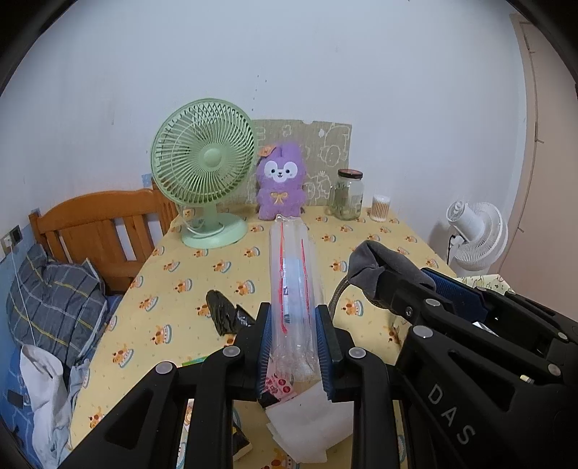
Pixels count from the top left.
The camera is separated from the surface at column 152, row 171 by 32 cm.
The depth of the surface at column 254, row 71 is 48 cm.
Of the surface at column 294, row 223 and the surface at column 252, row 104, the one with the larger depth is the surface at column 252, row 104.
The depth gap between the surface at column 202, row 193 and the farther surface at column 326, row 105 is 16 cm.
The Euclidean distance from the surface at column 252, row 104 to the surface at column 294, row 223 measures 57 cm.
In camera coordinates, the surface at column 313, row 334 has a depth of 11 cm.
The surface at column 254, row 71 and the surface at column 202, row 193 are 42 cm apart.
